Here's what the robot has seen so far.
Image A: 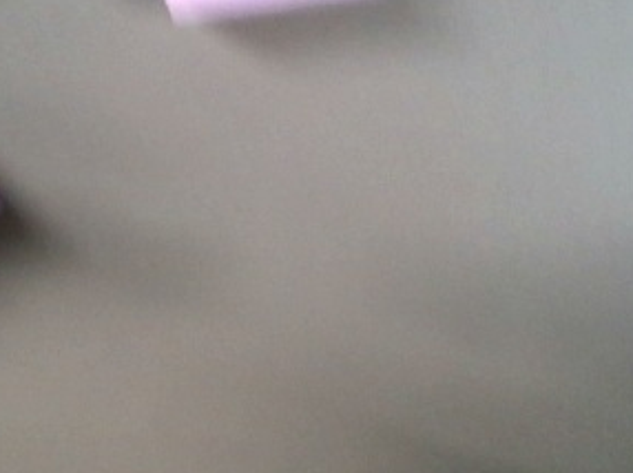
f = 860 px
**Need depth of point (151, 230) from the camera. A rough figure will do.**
13 inches

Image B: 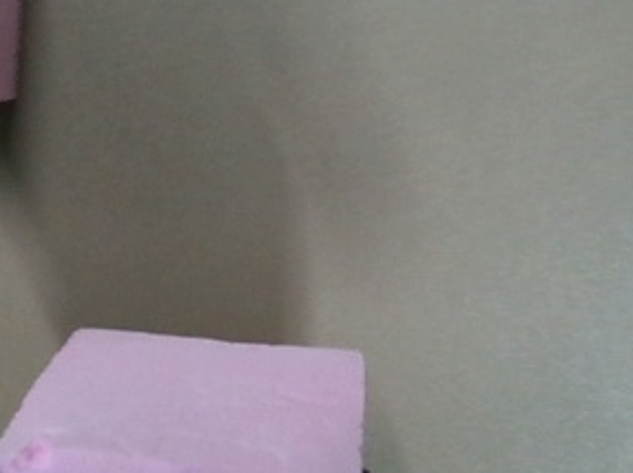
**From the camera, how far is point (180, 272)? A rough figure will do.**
10 inches

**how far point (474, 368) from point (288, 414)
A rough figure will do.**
4 inches

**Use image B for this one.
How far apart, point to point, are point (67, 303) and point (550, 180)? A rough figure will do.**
6 inches

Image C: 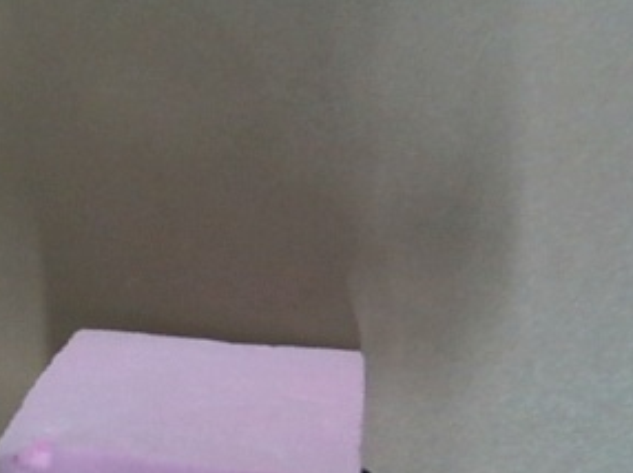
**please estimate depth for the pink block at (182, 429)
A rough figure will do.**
5 inches

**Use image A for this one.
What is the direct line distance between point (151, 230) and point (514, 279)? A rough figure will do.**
5 inches

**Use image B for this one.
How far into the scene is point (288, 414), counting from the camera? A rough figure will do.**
6 inches

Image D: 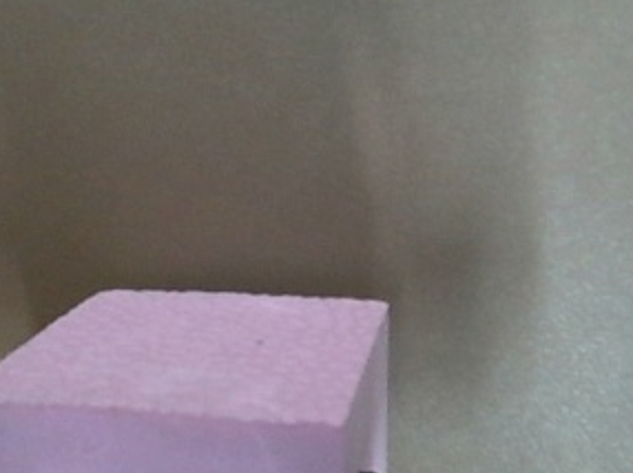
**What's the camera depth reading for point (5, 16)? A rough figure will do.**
7 inches

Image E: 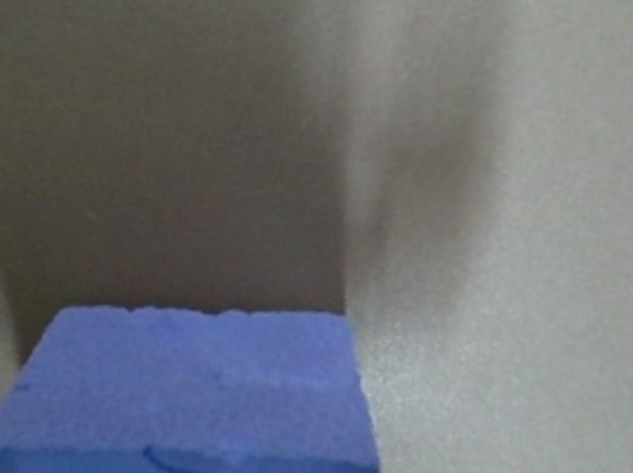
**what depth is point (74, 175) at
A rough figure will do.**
6 inches

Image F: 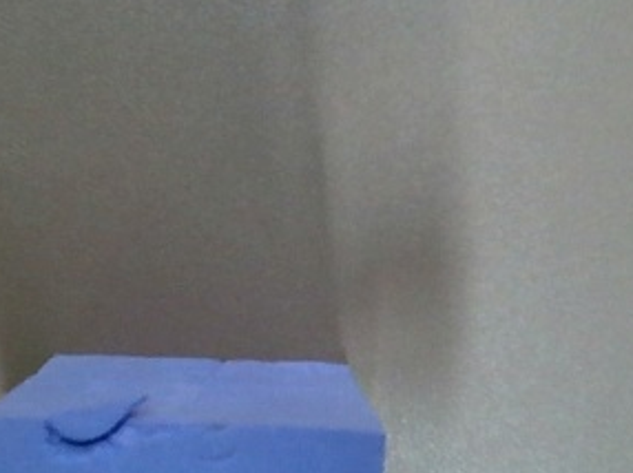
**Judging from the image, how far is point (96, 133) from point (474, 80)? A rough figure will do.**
3 inches

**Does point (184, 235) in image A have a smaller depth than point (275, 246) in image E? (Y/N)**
N

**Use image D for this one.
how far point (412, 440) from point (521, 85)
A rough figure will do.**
3 inches

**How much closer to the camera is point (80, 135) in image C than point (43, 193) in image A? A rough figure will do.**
5 inches

